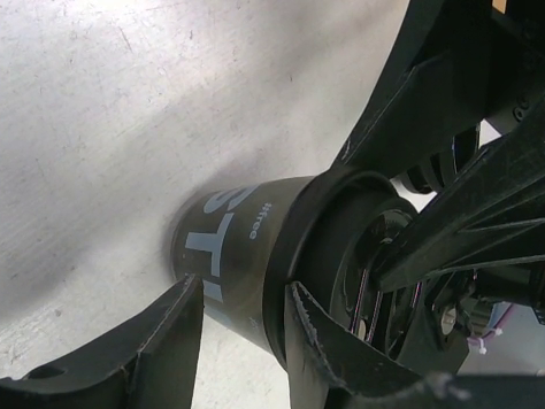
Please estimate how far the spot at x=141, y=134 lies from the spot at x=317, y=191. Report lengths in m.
0.098
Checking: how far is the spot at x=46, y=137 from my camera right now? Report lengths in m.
0.183
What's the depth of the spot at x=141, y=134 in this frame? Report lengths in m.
0.212
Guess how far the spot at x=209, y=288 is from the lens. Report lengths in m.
0.185
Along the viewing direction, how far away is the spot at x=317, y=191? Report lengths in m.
0.158
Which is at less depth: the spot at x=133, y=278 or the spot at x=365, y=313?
spot at x=365, y=313
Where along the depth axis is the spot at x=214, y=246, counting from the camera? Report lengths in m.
0.184
